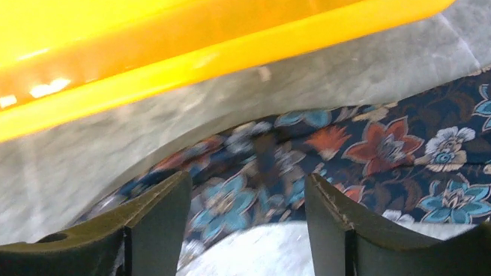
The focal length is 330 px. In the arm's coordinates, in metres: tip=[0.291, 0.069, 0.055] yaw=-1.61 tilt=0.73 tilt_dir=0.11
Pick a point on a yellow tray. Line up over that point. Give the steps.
Yellow tray: at (72, 37)
Going straight down, the gripper lands at: (256, 165)
Error right in the image ≈ -0.111 m
Error up in the image ≈ 0.072 m
Image right, in the arm's axes = (cos(yaw), sin(yaw)) = (cos(-1.61), sin(-1.61)) = (-0.039, -0.999)
Image up, in the arm's axes = (-sin(yaw), cos(yaw)) = (0.999, -0.039)
Move = error right × image right + error up × image up = -0.111 × (-0.039, -0.999) + 0.072 × (0.999, -0.039) = (0.076, 0.108) m
New position = tip + move = (0.291, 0.069) + (0.076, 0.108) = (0.367, 0.177) m
Distance to move = √(0.076² + 0.108²) = 0.132 m
Already lined up (within 0.02 m)? 0.132 ≥ 0.02, so no
